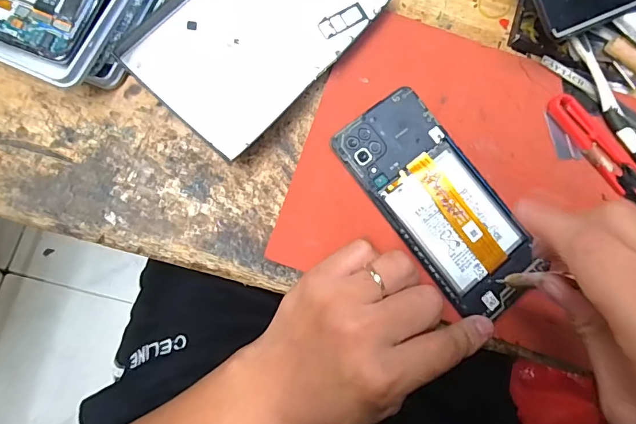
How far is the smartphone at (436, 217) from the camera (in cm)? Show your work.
Edge pixels: (363, 112), (512, 304)
Actual size across the view: about 16.7 cm
Size in pixels = sqrt((512 - 363)^2 + (304 - 112)^2) = 243 px
Focal length: about 430 px
Distance from the camera = focal length * actual size / size in pixels = 430 * 16.7 / 243 = 29.6 cm
